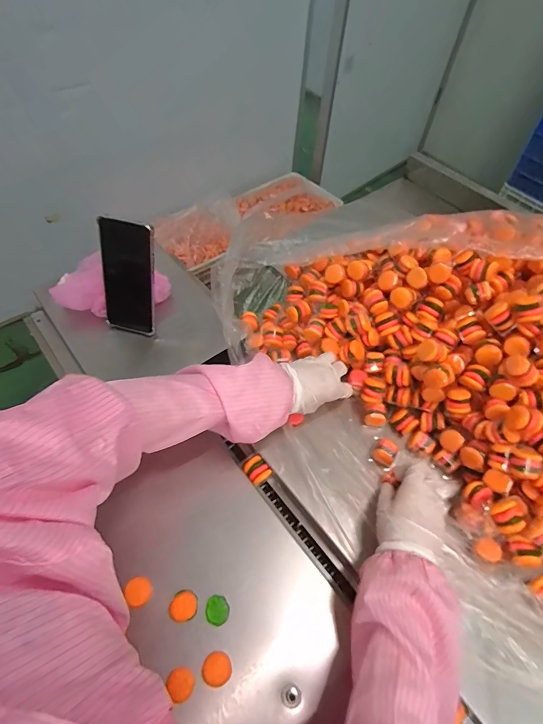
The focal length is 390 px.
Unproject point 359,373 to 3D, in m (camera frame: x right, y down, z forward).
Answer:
(0.131, 0.017, 0.577)

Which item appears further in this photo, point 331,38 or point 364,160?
point 364,160

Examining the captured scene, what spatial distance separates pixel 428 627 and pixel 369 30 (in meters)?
1.979

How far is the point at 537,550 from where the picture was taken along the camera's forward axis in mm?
431

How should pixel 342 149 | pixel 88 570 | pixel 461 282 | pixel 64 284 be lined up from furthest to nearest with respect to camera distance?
pixel 342 149 > pixel 64 284 > pixel 461 282 > pixel 88 570

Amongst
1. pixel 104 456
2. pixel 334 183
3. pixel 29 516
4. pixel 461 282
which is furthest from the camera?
pixel 334 183

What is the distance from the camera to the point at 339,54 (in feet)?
5.282

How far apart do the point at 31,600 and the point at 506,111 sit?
9.352 feet

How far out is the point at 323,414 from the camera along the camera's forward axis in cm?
56.5

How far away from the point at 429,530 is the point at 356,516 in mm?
94

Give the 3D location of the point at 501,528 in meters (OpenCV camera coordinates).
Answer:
(0.256, 0.185, 0.431)

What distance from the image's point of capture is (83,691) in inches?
9.04

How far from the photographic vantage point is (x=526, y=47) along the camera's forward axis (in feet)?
6.388

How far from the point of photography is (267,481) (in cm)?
53.9

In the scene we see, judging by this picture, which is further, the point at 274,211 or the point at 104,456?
the point at 274,211

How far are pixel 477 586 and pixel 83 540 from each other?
15.87 inches

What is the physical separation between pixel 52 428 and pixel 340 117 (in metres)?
2.075

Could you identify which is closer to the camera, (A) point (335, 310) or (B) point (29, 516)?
(B) point (29, 516)

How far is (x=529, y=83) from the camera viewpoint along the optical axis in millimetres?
2035

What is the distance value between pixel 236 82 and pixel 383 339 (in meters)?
1.047

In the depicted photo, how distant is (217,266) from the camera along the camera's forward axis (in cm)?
61.4

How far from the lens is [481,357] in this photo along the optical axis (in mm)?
507

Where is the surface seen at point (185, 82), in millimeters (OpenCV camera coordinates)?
(-224, -731, 1013)
